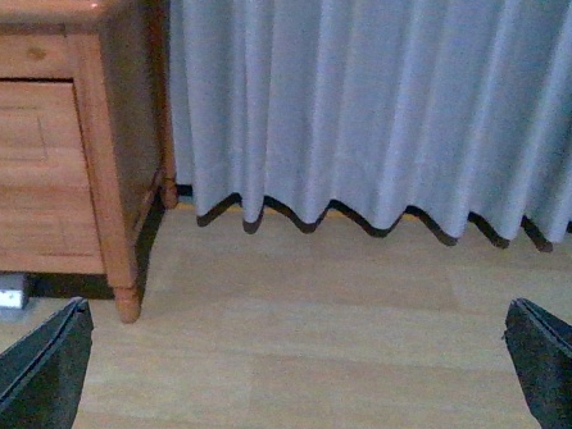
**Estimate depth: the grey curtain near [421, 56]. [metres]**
about 0.836m

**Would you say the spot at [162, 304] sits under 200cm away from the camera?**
yep

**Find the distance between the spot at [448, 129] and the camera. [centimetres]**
about 91.7cm

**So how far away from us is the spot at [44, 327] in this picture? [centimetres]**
about 8.8cm

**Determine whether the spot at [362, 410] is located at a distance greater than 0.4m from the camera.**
yep

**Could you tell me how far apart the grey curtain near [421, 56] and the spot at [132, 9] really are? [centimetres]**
about 45.7cm

